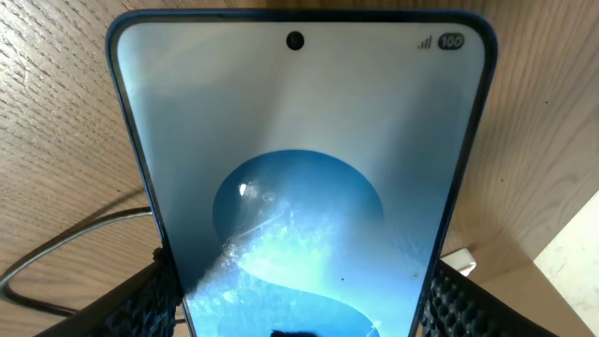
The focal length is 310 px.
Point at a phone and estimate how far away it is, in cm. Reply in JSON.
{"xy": [302, 111], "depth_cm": 6.6}
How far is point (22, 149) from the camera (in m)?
0.130
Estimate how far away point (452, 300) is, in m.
0.076
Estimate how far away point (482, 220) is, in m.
0.393
